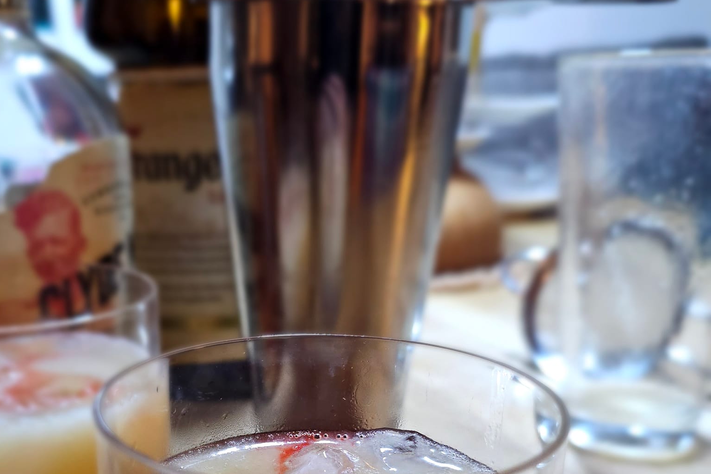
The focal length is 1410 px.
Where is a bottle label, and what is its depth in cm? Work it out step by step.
Location: (180, 204)
Edges: (160, 70), (199, 339)
Apparent size = sqrt((199 - 160)**2 + (339 - 70)**2) = 272 px
Actual size ~ 9.3 cm
Distance = focal length * actual size / apparent size = 1410 * 9.3 / 272 = 48.2 cm
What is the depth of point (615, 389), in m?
0.49
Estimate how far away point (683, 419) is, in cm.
46.8
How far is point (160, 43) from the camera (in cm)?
48.1
